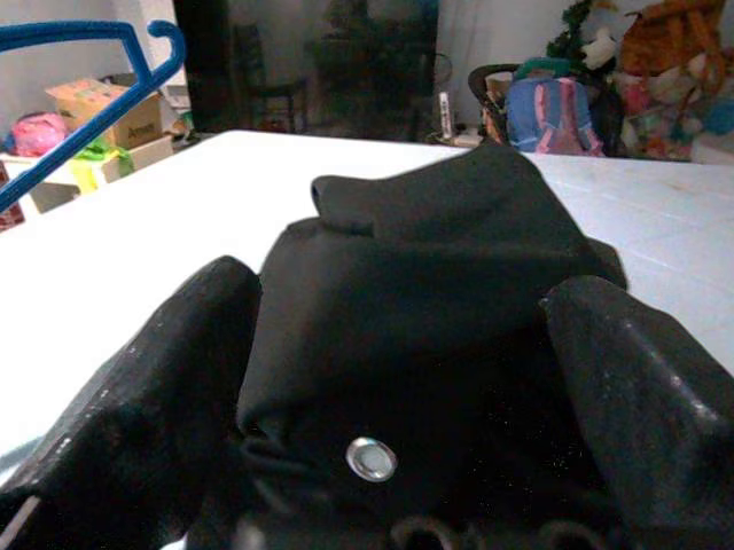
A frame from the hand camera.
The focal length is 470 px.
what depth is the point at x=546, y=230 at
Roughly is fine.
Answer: ~5 in.
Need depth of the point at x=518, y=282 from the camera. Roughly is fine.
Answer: ~4 in.
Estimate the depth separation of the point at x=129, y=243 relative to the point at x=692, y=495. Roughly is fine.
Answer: ~13 in.
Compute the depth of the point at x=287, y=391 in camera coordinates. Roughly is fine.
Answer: ~4 in.
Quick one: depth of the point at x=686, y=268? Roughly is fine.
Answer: ~14 in.
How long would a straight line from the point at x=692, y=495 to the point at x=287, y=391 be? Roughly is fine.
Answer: ~3 in.
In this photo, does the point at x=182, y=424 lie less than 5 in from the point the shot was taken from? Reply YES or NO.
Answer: YES.
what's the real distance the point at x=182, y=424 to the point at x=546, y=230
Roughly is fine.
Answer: ~4 in.
